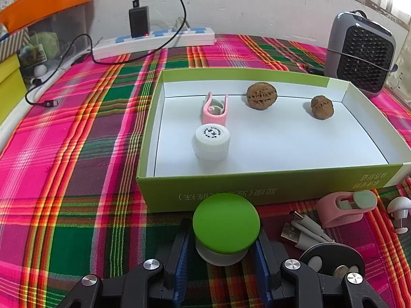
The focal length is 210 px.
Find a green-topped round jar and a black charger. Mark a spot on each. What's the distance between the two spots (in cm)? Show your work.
Green-topped round jar: pixel (226, 227), depth: about 9.9 cm
Black charger: pixel (139, 21), depth: about 31.2 cm
Offset across the image: about 36.1 cm
Depth offset = 31.2 - 9.9 = 21.3 cm
Straight-line distance = sqrt(offset across the image^2 + depth offset^2) = sqrt(36.1^2 + 21.3^2) = 41.9 cm
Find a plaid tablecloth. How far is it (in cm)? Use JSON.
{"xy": [61, 150], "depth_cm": 16.2}
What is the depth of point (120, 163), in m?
0.16
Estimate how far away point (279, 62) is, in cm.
31.9
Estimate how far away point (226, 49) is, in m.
0.35
